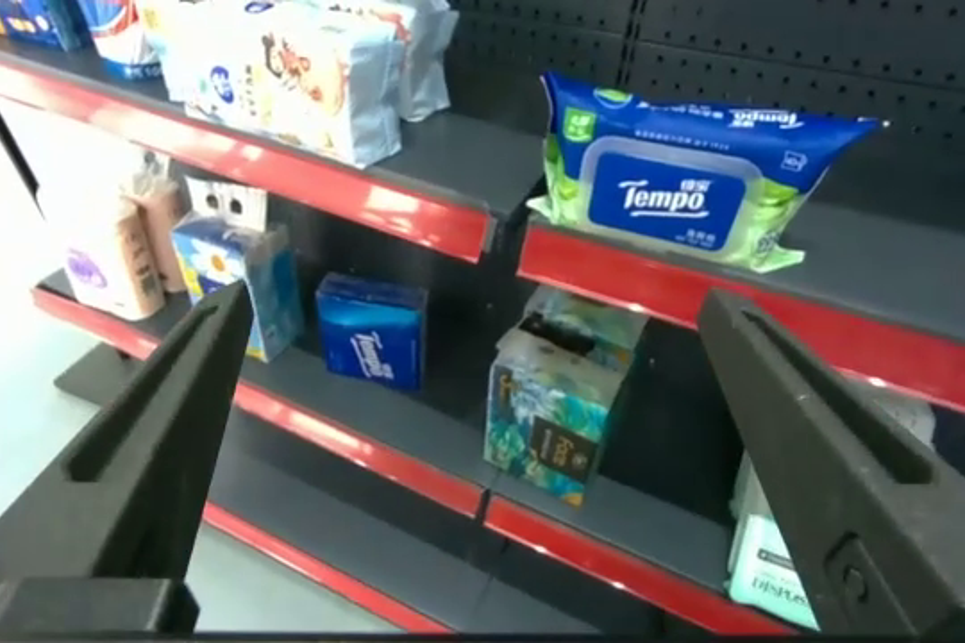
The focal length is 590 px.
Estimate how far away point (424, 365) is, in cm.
87.5
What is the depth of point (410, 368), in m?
0.87
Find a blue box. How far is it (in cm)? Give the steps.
Position in the image: (370, 331)
Opposite edges: (319, 323), (425, 341)
Size in pixels = sqrt((425 - 319)**2 + (341 - 323)**2) = 108 px
True size ~ 15.9 cm
Depth = focal length * true size / size in pixels = 590 * 15.9 / 108 = 86.9 cm
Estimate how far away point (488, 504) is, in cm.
75.7
